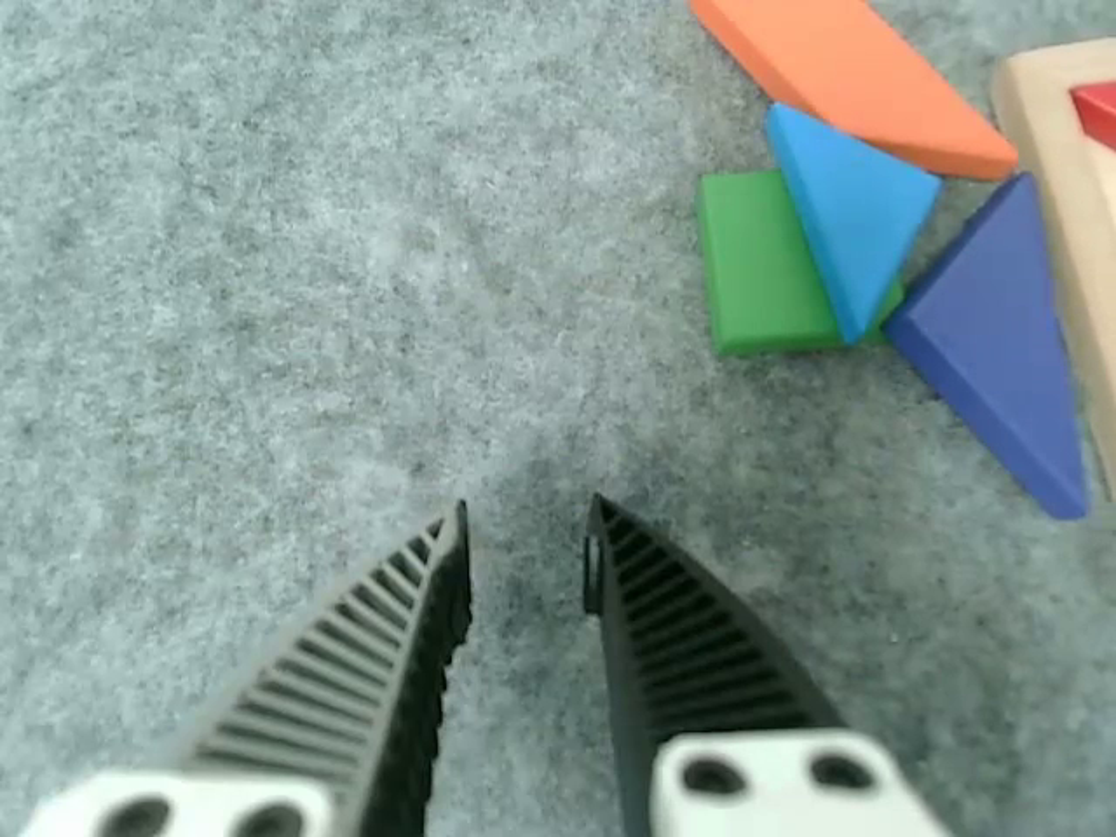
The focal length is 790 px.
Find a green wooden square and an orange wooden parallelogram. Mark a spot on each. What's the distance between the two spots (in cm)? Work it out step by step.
Green wooden square: pixel (759, 262), depth ≈ 14.3 cm
Orange wooden parallelogram: pixel (855, 79), depth ≈ 14.7 cm
Offset across the image ≈ 3.9 cm
Depth offset = 14.7 − 14.3 = 0.4 cm
Straight-line distance = √(offset across the image² + depth offset²) = √(3.9² + 0.4²) = 3.9 cm
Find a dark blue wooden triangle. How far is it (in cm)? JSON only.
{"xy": [994, 333], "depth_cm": 14.1}
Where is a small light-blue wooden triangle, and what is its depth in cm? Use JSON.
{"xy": [855, 210], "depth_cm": 13.7}
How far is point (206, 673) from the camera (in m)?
0.143
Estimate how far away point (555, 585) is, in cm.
14.2
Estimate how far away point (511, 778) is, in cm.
13.6
